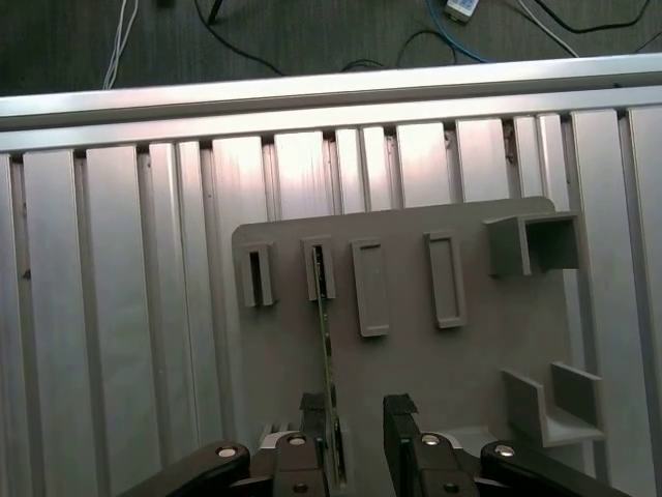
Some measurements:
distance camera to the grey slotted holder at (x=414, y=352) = 255 mm
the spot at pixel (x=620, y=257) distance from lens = 271 mm
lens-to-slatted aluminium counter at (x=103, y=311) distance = 255 mm
